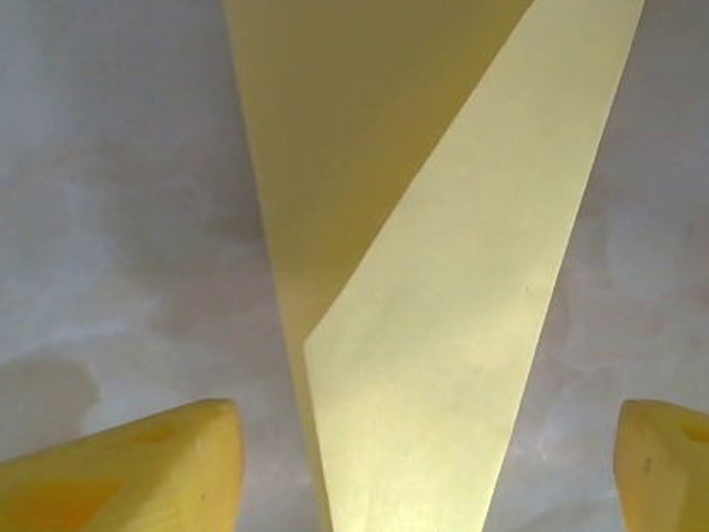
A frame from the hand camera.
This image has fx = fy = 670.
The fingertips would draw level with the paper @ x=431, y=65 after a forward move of 53 mm.
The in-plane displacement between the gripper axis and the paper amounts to 1 mm to the right and 37 mm up.
